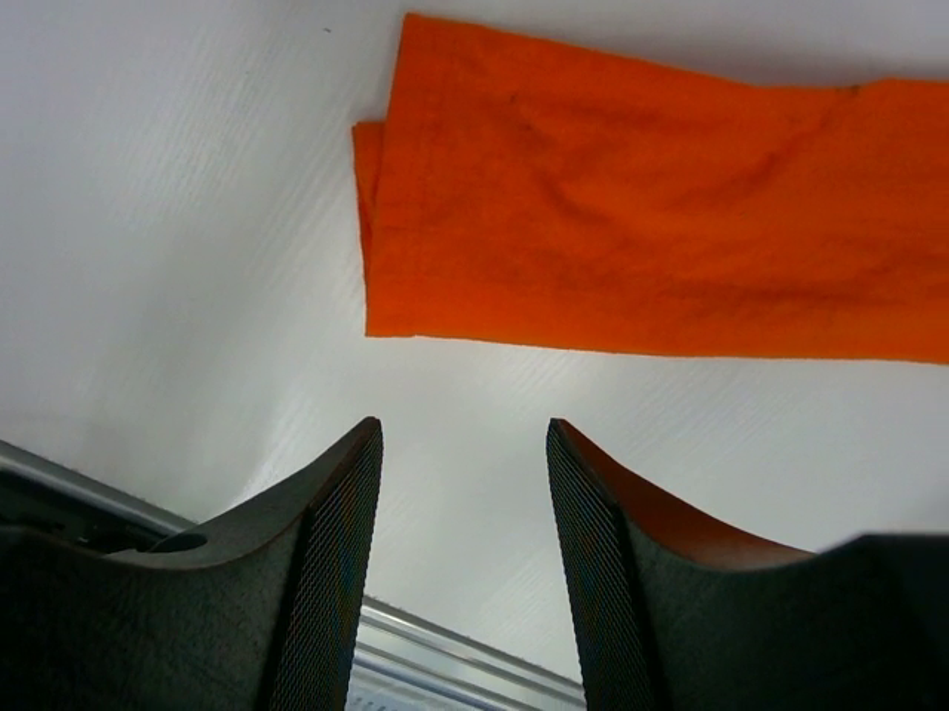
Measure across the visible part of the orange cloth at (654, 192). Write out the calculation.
True size ≈ 13.5 cm
Edges: (643, 353), (663, 67)
Size in pixels = √((663 - 643)² + (353 - 67)²) = 287 px
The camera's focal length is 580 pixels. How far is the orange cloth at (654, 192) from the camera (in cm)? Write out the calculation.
Depth = focal length · true size / size in pixels = 580 · 13.5 / 287 = 27.3 cm
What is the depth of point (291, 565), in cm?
7.2
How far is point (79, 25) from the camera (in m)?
0.224
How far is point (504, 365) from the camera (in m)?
0.313
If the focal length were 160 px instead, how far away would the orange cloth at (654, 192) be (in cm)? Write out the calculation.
Depth = focal length · true size / size in pixels = 160 · 13.5 / 287 = 7.5 cm
